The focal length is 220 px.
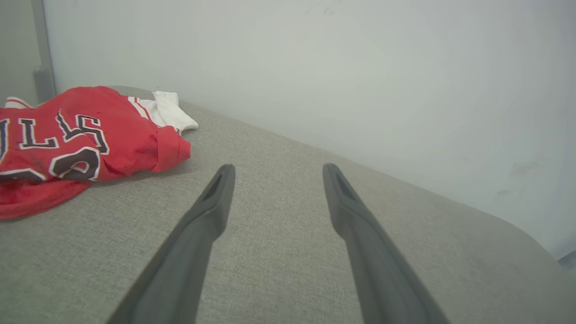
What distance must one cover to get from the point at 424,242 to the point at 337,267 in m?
0.176

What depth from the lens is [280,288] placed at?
0.208m

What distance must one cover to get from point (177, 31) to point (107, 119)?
407mm

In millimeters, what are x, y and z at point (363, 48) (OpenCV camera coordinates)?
(191, -263, 532)

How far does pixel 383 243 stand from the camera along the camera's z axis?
0.064m

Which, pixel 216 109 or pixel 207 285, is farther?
pixel 216 109

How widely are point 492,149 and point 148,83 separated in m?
1.029

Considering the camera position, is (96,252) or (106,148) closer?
(96,252)

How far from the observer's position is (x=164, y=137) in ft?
0.813

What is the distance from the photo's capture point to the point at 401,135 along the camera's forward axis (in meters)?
0.632

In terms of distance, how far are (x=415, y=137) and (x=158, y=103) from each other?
2.134ft

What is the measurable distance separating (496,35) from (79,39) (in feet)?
3.544

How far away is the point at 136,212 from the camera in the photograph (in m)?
0.220

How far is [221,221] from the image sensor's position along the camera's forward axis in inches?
3.33

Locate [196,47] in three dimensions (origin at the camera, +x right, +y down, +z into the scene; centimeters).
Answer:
(-23.2, -28.3, 57.0)

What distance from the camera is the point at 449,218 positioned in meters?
0.424

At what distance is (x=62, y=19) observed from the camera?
564 millimetres

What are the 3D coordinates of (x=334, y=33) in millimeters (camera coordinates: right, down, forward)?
(119, -294, 523)

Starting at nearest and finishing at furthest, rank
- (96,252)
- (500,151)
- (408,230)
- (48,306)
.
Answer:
(48,306) → (96,252) → (408,230) → (500,151)

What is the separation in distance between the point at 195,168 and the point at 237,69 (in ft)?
1.254

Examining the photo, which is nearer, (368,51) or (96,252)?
(96,252)

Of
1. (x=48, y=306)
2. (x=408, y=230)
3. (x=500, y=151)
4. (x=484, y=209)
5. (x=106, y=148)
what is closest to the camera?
(x=48, y=306)

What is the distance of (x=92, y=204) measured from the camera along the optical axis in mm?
213
